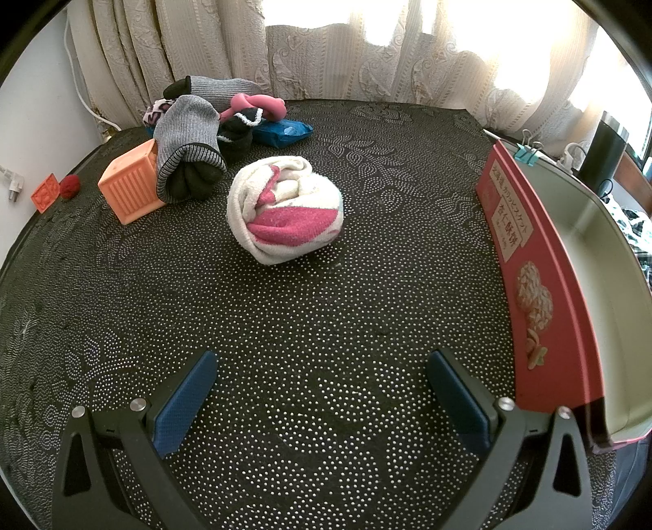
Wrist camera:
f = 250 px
> how far away is the rolled towel seen at (285,210) from point (400,402)
0.105 m
> Work out how far point (328,374) is from the camera's viewpoint.
0.106 m
> For this photo, is point (400,402) or the rolled towel seen at (285,210) closer to the camera?
point (400,402)
